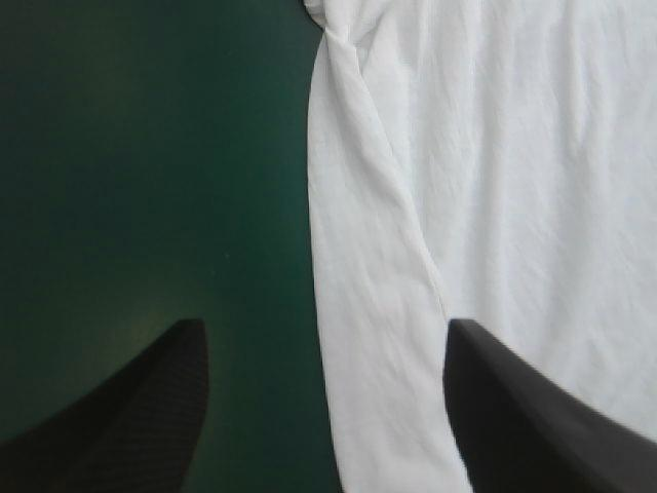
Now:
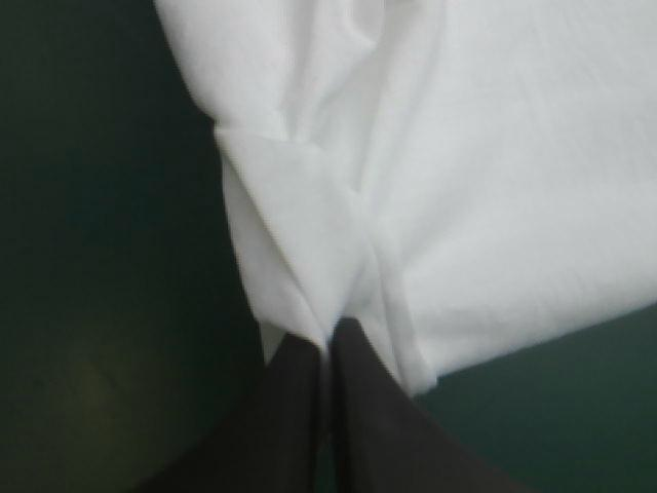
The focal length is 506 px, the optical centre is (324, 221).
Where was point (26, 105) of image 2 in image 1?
[231, 93]
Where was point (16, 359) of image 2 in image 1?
[223, 242]
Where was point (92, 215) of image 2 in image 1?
[269, 159]
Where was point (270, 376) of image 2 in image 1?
on the gripper
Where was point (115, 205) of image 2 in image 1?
[282, 154]
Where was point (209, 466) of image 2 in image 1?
on the gripper
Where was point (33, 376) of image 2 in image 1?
[233, 252]
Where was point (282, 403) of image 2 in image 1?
on the gripper
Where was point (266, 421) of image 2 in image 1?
on the gripper
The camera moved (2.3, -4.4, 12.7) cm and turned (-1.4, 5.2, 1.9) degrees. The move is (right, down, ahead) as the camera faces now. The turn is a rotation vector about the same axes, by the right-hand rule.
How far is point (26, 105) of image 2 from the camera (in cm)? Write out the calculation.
In image 1: (231, 93)
Lens distortion: small
Without the rotation = (231, 93) rotated by (1.4, -5.2, -1.9) degrees = (177, 81)
Parallax in x = 177 - 26 = 151 px
Pixels from centre = 177 - 324 = -147 px
Depth = (focal length * move right - pixels from centre * move ahead) / parallax = (506 * 2.3 - (-147) * 12.7) / 151 = (1163.8 - (-1866.9)) / 151 = 3030.7 / 151 = 20.1 cm
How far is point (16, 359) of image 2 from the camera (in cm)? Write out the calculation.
In image 1: (223, 242)
Lens distortion: small
Without the rotation = (223, 242) rotated by (1.4, -5.2, -1.9) degrees = (175, 234)
Parallax in x = 175 - 16 = 159 px
Pixels from centre = 175 - 324 = -149 px
Depth = (focal length * move right - pixels from centre * move ahead) / parallax = (506 * 2.3 - (-149) * 12.7) / 159 = (1163.8 - (-1892.3)) / 159 = 3056.1 / 159 = 19.2 cm
